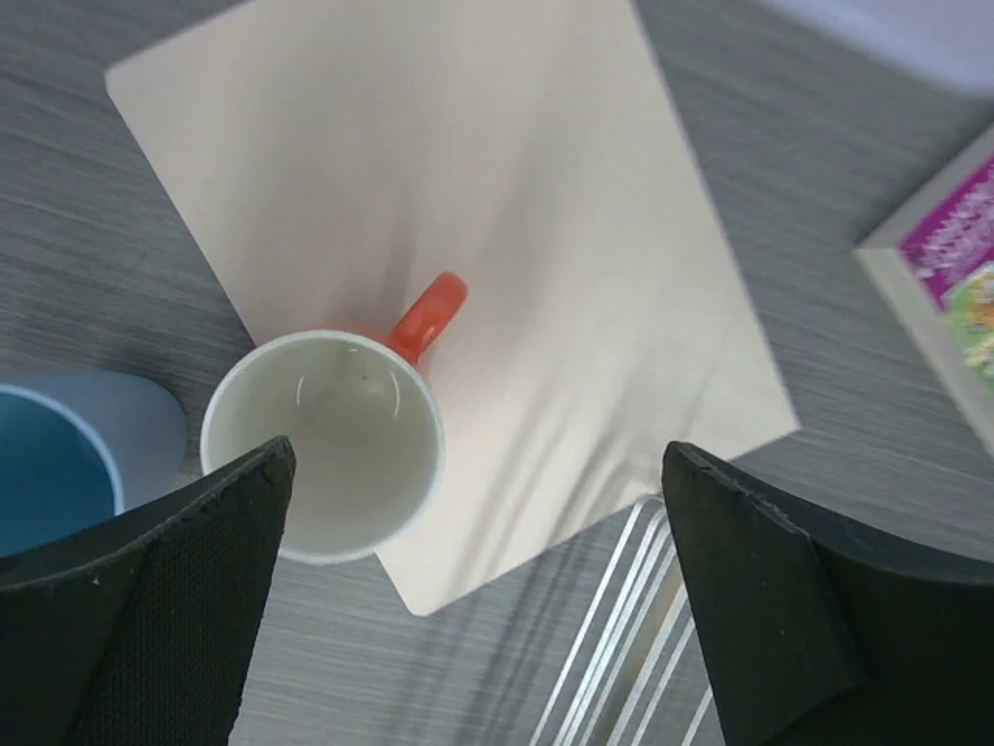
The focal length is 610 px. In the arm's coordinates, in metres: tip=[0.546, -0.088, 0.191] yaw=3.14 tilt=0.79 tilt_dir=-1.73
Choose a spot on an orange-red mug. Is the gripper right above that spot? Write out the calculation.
Orange-red mug: at (326, 443)
Where the gripper would land: (436, 380)
Error right in the picture ≈ -0.055 m
Error up in the picture ≈ -0.030 m
Picture right, in the arm's axes = (cos(yaw), sin(yaw)) = (cos(3.14), sin(3.14)) = (-1.000, 0.002)
Picture up, in the arm's axes = (-sin(yaw), cos(yaw)) = (-0.002, -1.000)
Move = error right × picture right + error up × picture up = -0.055 × (-1.000, 0.002) + (-0.030) × (-0.002, -1.000) = (0.055, 0.030) m
Goal = tip + move = (0.546, -0.088) + (0.055, 0.030) = (0.601, -0.058) m
Length of the move = √(0.055² + 0.030²) = 0.063 m
Lined up (within 0.02 m)? 0.063 ≥ 0.02, so no
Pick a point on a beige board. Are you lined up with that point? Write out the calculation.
Beige board: at (466, 233)
Where the gripper would land: (436, 380)
Error right in the picture ≈ 0.015 m
Error up in the picture ≈ 0.072 m
Picture right, in the arm's axes = (cos(yaw), sin(yaw)) = (cos(3.14), sin(3.14)) = (-1.000, 0.002)
Picture up, in the arm's axes = (-sin(yaw), cos(yaw)) = (-0.002, -1.000)
Move = error right × picture right + error up × picture up = 0.015 × (-1.000, 0.002) + 0.072 × (-0.002, -1.000) = (-0.015, -0.072) m
Goal = tip + move = (0.546, -0.088) + (-0.015, -0.072) = (0.531, -0.160) m
Length of the move = √((-0.015)² + (-0.072)²) = 0.074 m
Lined up (within 0.02 m)? 0.074 ≥ 0.02, so no
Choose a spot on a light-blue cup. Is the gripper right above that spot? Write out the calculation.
Light-blue cup: at (55, 467)
Where the gripper would land: (436, 380)
Error right in the picture ≈ -0.172 m
Error up in the picture ≈ -0.034 m
Picture right, in the arm's axes = (cos(yaw), sin(yaw)) = (cos(3.14), sin(3.14)) = (-1.000, 0.002)
Picture up, in the arm's axes = (-sin(yaw), cos(yaw)) = (-0.002, -1.000)
Move = error right × picture right + error up × picture up = -0.172 × (-1.000, 0.002) + (-0.034) × (-0.002, -1.000) = (0.172, 0.034) m
Goal = tip + move = (0.546, -0.088) + (0.172, 0.034) = (0.718, -0.054) m
Length of the move = √(0.172² + 0.034²) = 0.175 m
Lined up (within 0.02 m)? 0.175 ≥ 0.02, so no
